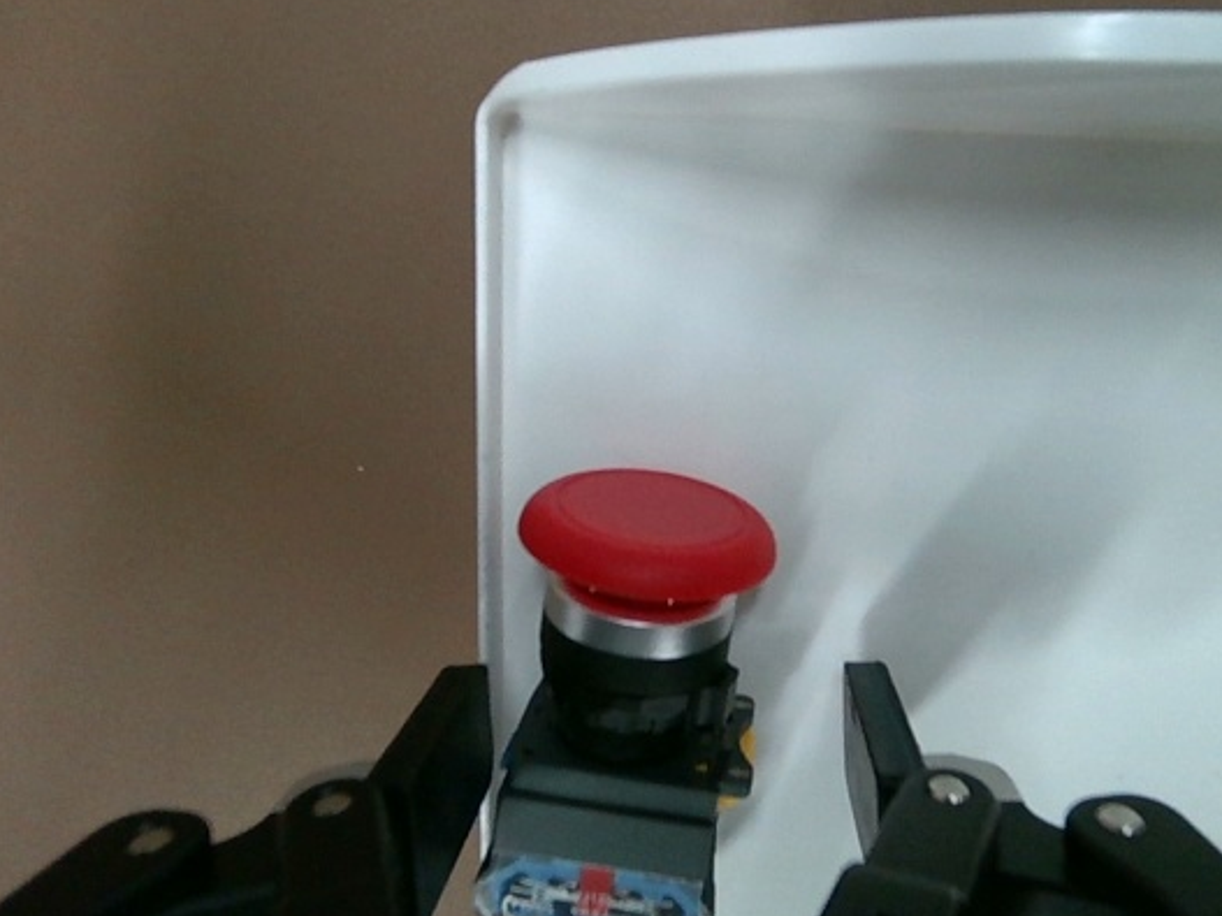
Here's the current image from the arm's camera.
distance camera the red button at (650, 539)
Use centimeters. About 12.7 cm
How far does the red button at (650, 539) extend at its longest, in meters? About 0.037 m
